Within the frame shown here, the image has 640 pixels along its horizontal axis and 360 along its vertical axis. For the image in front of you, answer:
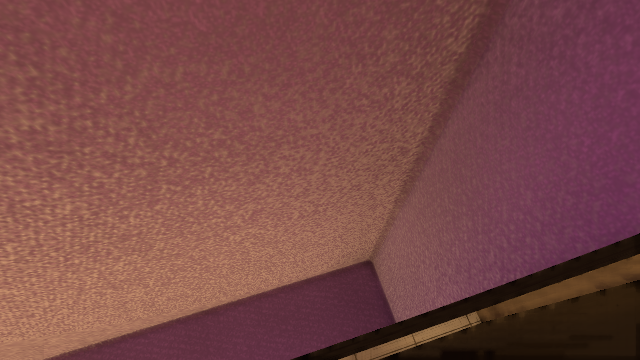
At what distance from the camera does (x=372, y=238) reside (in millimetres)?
1593

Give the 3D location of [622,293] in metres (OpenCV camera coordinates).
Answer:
(0.651, 0.244, 0.708)

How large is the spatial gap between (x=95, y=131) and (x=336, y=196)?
0.68 meters

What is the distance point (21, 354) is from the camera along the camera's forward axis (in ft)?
4.92

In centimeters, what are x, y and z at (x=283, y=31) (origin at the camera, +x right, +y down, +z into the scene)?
(-5.6, -22.6, 50.2)

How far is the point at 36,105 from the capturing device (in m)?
0.48

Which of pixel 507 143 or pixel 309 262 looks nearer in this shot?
pixel 507 143

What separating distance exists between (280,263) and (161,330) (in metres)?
0.84

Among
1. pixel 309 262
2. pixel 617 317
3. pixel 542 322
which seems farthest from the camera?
pixel 309 262

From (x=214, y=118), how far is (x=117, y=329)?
1540 millimetres

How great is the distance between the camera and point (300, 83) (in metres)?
0.60

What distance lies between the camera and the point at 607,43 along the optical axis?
0.43 m

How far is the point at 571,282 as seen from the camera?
1154 millimetres

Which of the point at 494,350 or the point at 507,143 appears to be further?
the point at 507,143

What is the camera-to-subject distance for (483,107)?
0.69m

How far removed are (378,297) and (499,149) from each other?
1391 millimetres

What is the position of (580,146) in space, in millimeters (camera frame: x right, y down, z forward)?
(396, -51, 500)

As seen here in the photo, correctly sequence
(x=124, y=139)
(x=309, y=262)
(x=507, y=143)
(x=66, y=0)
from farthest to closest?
(x=309, y=262)
(x=507, y=143)
(x=124, y=139)
(x=66, y=0)

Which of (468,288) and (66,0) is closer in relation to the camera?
(66,0)

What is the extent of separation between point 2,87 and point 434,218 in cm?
101.1

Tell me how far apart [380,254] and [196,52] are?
4.802ft

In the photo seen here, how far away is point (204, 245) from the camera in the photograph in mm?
1081

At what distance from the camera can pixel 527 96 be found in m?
0.57
